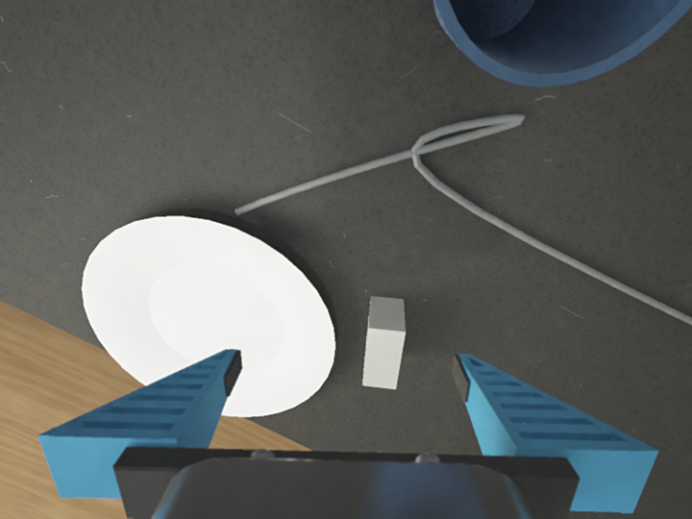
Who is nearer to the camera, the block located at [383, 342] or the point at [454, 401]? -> block located at [383, 342]
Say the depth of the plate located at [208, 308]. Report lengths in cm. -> 25.6
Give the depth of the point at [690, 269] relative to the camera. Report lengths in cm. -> 20.7
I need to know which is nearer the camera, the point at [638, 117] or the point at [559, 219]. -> point at [638, 117]
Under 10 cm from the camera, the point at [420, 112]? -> No
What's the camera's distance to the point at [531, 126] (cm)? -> 17.8
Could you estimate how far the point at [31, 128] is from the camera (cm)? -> 20.7
